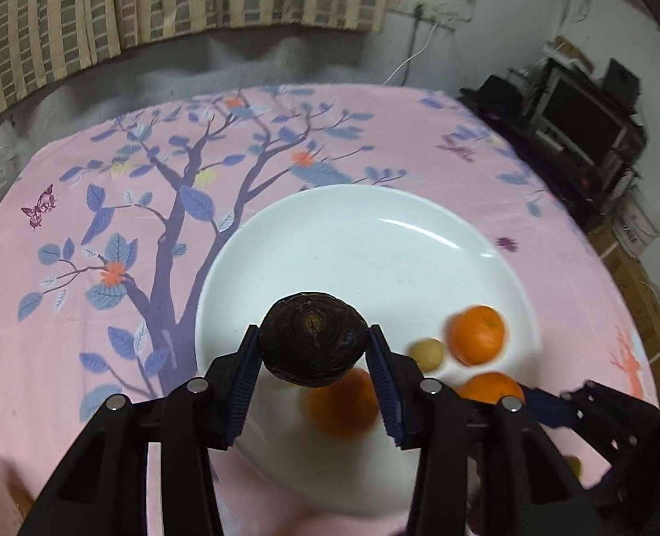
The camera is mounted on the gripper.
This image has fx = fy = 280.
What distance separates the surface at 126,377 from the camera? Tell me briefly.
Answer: About 5.7 inches from the camera.
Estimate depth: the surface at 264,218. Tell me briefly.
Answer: 8.1 inches or so.
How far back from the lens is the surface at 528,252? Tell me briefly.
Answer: About 10.7 inches from the camera.
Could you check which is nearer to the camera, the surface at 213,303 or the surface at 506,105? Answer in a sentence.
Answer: The surface at 213,303 is closest.
